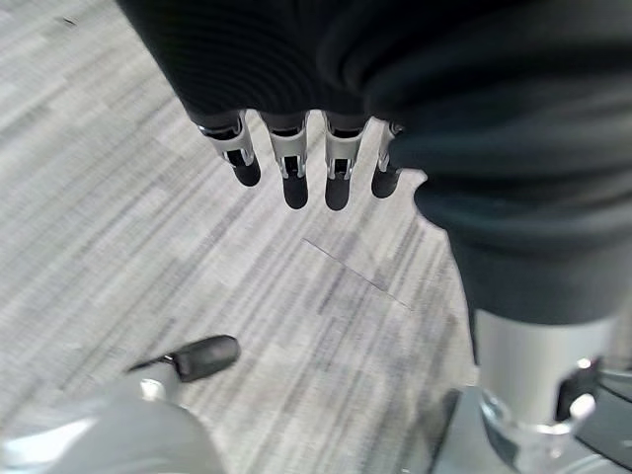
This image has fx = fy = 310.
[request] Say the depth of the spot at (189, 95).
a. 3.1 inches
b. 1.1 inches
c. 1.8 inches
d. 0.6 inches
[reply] a
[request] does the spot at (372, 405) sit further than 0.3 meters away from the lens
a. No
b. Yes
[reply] b
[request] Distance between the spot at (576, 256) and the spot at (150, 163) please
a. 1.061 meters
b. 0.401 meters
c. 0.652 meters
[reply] c
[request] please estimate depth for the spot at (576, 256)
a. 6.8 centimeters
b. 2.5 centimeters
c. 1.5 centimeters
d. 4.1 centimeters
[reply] a
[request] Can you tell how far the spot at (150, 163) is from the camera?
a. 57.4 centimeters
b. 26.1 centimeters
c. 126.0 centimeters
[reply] a
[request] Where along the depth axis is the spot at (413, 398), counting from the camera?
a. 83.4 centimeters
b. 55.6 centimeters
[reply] b
